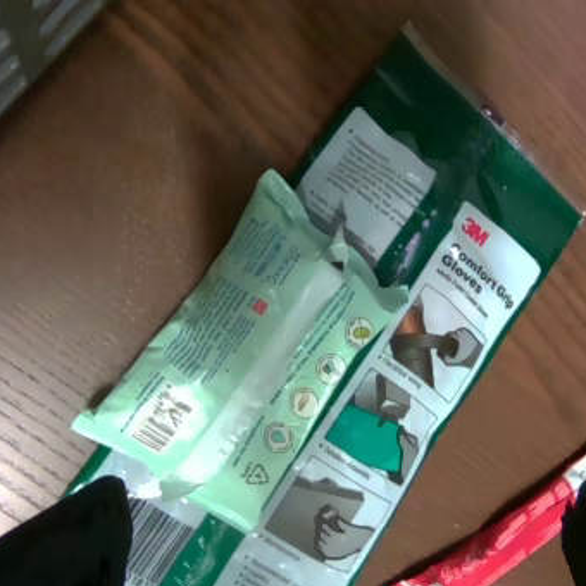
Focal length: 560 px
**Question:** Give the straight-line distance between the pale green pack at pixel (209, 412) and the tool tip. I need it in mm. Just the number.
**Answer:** 133

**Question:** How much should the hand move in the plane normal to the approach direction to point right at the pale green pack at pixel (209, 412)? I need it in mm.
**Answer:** left 52; down 59

